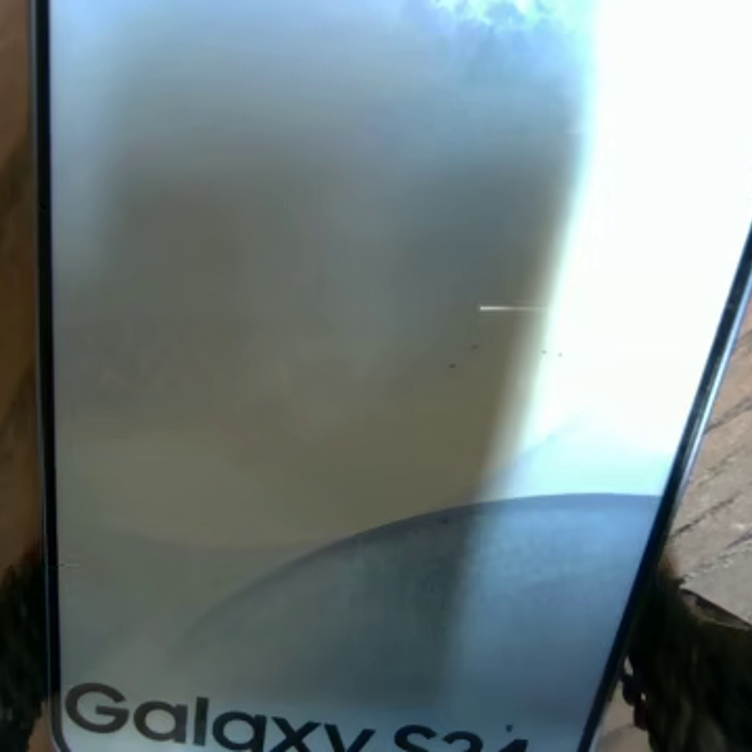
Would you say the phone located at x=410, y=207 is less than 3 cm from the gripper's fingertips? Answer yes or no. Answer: no
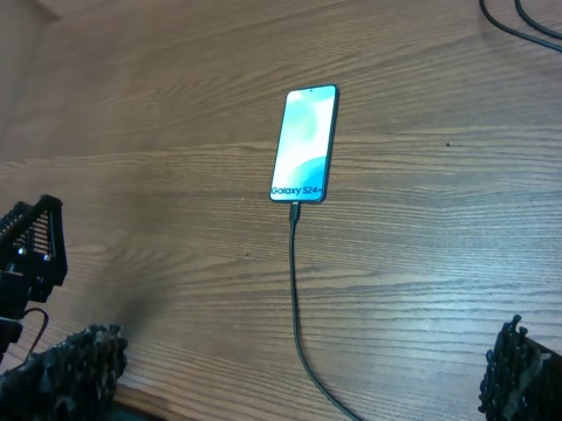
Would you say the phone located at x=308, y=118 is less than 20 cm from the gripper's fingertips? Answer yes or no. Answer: no
